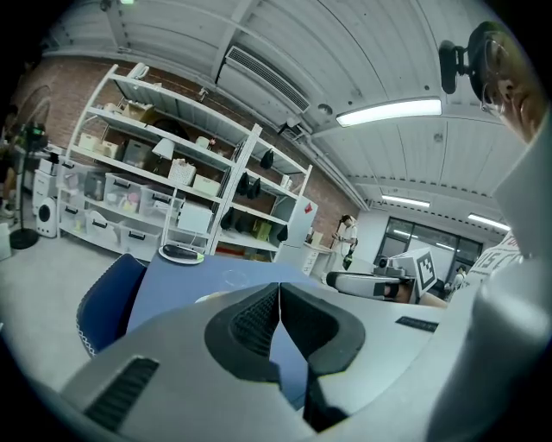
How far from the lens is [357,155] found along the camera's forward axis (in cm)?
234.6

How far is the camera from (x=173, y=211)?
1058 mm

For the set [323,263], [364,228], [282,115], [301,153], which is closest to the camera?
[282,115]

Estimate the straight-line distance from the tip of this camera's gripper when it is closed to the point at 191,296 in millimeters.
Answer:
340

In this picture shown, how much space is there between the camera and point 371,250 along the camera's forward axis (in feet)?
13.015

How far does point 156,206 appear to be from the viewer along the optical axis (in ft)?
3.095

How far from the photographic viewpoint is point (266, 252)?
2162mm

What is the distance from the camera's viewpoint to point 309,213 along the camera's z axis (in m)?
2.167

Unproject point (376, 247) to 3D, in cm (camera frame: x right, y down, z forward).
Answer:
(351.6, 100.2, 387.8)

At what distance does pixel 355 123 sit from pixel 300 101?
2.546 feet

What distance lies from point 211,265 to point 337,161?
3.400 meters

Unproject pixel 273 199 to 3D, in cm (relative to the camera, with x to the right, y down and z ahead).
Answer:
(-4.8, -35.3, 238.5)

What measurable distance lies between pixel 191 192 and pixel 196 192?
45 millimetres

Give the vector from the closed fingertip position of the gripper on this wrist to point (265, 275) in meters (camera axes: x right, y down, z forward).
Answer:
(-0.061, 0.216, 0.476)

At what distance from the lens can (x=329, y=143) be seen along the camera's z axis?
2.379 meters

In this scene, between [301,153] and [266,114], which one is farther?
[301,153]

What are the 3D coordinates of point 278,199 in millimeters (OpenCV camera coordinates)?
(31, -345, 2331)

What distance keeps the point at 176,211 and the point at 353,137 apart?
284.4 centimetres

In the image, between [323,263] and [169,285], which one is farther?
[323,263]

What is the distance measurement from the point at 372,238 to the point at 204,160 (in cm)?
529.0

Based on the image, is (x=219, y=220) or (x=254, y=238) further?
(x=254, y=238)

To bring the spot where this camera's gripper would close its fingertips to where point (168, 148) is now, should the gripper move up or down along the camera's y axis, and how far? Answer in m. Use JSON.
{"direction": "up", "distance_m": 0.732}

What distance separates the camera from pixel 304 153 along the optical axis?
257.5cm

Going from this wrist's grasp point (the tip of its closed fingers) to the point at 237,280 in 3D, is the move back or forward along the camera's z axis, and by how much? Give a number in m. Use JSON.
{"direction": "forward", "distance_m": 0.350}

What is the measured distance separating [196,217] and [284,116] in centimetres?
189.4

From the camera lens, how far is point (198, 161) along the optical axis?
1.593 m

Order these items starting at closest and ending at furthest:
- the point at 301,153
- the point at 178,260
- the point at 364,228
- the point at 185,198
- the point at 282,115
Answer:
the point at 178,260 < the point at 185,198 < the point at 282,115 < the point at 301,153 < the point at 364,228
